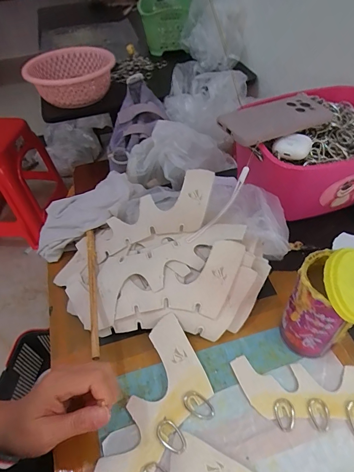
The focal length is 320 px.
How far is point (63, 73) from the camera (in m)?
0.785
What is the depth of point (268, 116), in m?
0.451
